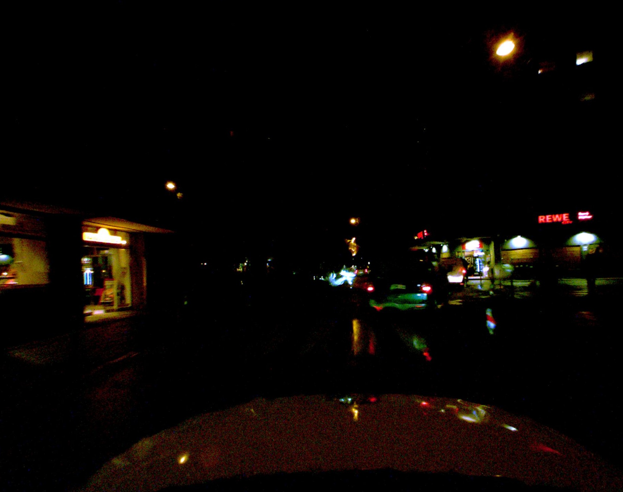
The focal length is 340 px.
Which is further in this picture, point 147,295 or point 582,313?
point 147,295

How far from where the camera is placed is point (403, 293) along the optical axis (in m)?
8.99

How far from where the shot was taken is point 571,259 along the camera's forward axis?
896 inches

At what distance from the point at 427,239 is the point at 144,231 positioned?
22834mm

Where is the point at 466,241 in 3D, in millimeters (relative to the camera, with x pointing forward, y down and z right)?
(27721, -376, 13450)

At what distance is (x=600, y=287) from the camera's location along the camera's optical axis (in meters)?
15.2

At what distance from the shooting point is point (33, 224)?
30.1ft

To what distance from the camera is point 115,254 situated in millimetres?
12716

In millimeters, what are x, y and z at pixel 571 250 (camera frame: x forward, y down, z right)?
(22787, 289, 19191)

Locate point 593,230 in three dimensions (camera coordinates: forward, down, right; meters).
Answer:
(21.08, -1.13, 19.32)

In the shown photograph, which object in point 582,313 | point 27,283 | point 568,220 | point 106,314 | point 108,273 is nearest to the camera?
point 106,314

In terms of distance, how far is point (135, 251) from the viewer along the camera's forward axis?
13.4 meters

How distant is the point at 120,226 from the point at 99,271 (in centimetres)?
185

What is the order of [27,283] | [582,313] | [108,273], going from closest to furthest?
[582,313] → [27,283] → [108,273]

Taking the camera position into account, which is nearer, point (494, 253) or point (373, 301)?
point (373, 301)

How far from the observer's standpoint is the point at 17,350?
4501 mm

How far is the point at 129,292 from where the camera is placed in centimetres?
1320

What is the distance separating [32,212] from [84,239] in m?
1.99

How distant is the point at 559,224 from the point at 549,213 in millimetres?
1113

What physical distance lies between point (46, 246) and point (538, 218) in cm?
2834

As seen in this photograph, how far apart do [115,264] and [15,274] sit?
10.9ft

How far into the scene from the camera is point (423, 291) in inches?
346

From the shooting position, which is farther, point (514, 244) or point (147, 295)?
point (514, 244)
